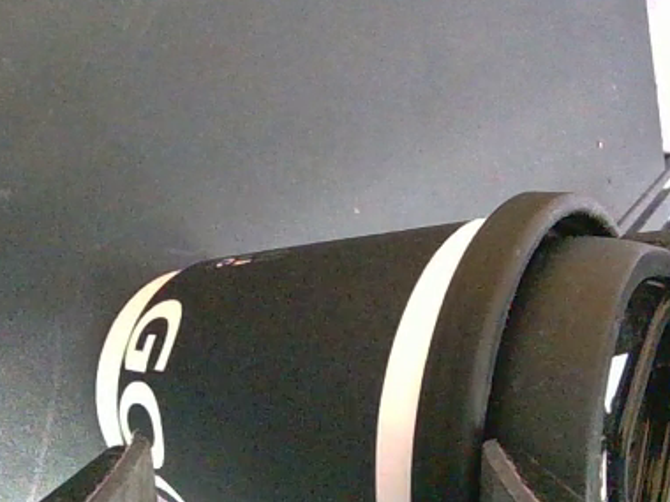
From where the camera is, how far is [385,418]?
3.98 inches

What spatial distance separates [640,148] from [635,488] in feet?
1.581

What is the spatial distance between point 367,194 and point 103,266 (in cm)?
11.5

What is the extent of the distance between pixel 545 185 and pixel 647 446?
281mm

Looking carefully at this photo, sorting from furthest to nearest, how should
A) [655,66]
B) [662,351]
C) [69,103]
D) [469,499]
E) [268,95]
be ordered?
[655,66] > [268,95] > [69,103] > [662,351] > [469,499]

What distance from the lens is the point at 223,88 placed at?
202 millimetres

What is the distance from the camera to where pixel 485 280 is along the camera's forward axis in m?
0.100

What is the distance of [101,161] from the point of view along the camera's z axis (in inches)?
6.68

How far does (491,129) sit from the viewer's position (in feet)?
1.113

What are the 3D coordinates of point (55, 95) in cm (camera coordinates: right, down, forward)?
(-6.6, -3.7, 16.0)

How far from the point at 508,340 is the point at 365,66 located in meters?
0.181

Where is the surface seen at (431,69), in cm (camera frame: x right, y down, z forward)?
(4.1, -7.7, 29.6)

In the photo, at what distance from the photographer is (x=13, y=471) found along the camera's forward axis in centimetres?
15.1

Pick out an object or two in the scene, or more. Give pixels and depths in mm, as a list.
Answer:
- takeout coffee cup (274, 400): 119 mm

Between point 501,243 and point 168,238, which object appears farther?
point 168,238

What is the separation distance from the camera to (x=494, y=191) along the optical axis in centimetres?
34.2

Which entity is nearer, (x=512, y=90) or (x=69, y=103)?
(x=69, y=103)

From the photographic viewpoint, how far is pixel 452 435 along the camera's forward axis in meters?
0.093
